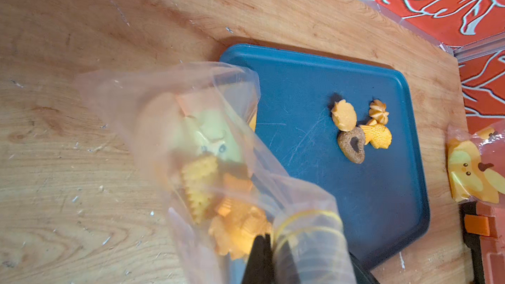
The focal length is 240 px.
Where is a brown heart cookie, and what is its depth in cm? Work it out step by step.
Position in the image: (351, 140)
Edges: (348, 131), (359, 163)
Size in pixels = sqrt((359 - 348)**2 + (163 - 131)**2) = 34 px
Physical size ~ 4.4 cm
Distance from the camera = focal length * physical size / size in pixels = 240 * 4.4 / 34 = 31.1 cm
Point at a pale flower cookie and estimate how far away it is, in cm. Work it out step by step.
Position in the image: (344, 115)
Edges: (337, 102), (351, 130)
Size in pixels = sqrt((351 - 337)**2 + (130 - 102)**2) = 31 px
Physical size ~ 4.0 cm
Distance from the camera = focal length * physical size / size in pixels = 240 * 4.0 / 31 = 31.0 cm
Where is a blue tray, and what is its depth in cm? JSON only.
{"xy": [379, 191], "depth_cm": 36.5}
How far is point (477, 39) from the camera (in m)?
0.661
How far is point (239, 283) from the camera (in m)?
0.179
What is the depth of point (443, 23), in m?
0.584
